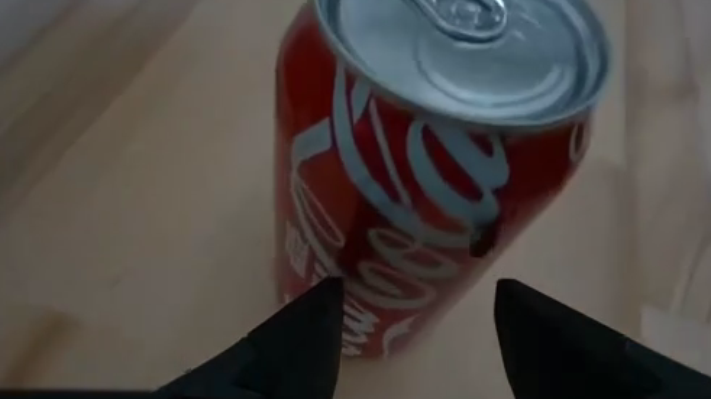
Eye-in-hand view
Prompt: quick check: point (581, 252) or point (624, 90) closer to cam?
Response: Should be point (581, 252).

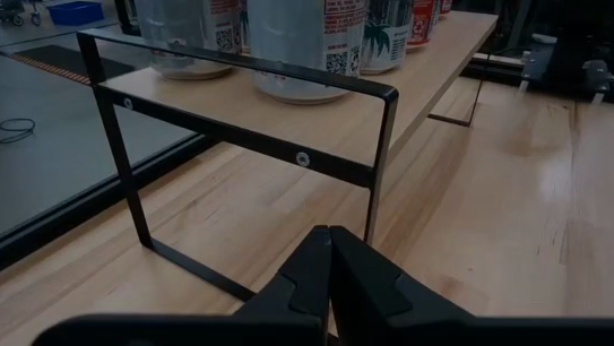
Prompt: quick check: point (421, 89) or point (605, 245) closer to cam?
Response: Should be point (421, 89).

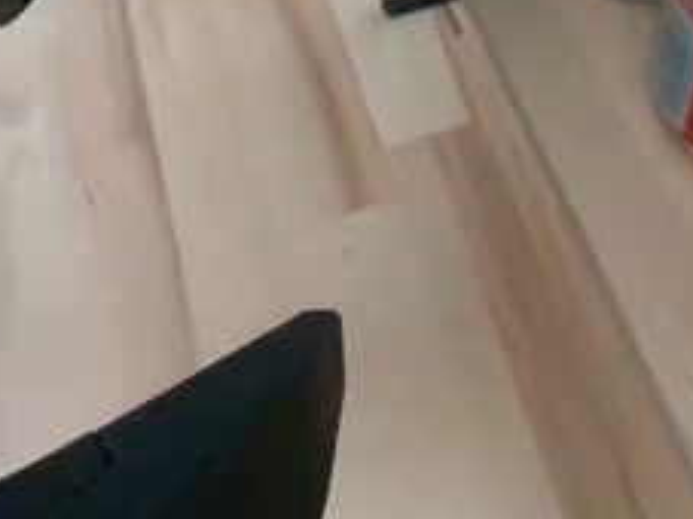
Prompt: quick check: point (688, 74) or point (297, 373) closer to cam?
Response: Should be point (297, 373).

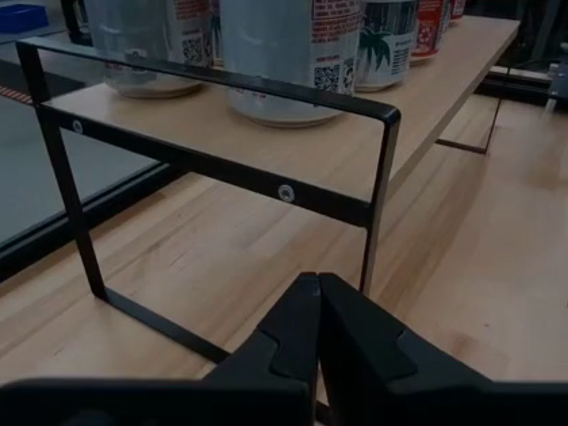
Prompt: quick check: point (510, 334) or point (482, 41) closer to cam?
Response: Should be point (510, 334).

